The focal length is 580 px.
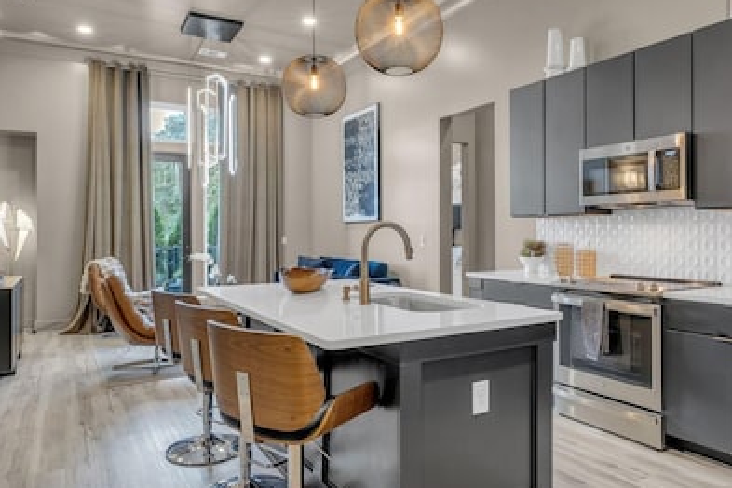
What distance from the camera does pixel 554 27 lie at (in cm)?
453

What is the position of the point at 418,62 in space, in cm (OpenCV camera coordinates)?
(25, -88, 280)

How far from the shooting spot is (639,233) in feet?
13.2

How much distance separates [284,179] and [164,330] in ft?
17.7

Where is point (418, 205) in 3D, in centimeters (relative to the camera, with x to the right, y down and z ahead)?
(57, -41, 626)

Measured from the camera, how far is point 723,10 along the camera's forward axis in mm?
3349

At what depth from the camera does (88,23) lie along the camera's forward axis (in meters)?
6.42

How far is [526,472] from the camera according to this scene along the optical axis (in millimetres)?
2433

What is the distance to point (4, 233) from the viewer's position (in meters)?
7.18

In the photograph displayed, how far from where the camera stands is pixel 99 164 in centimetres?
733

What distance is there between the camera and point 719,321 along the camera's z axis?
2946 millimetres

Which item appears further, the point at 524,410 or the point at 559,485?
the point at 559,485

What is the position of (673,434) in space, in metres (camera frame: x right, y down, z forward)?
(1.69, 1.04, 3.20)

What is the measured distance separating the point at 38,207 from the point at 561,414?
646 centimetres

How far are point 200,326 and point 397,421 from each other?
0.98 metres

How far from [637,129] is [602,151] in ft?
0.90

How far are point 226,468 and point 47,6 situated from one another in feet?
17.0

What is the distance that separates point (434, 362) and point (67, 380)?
3.99 m

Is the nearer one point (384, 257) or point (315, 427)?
point (315, 427)

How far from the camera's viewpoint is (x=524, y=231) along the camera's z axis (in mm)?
4940

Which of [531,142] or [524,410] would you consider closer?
[524,410]

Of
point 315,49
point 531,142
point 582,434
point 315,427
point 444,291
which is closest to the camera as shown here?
point 315,427

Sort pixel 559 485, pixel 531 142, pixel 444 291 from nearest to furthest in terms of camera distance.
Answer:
pixel 559 485 < pixel 531 142 < pixel 444 291
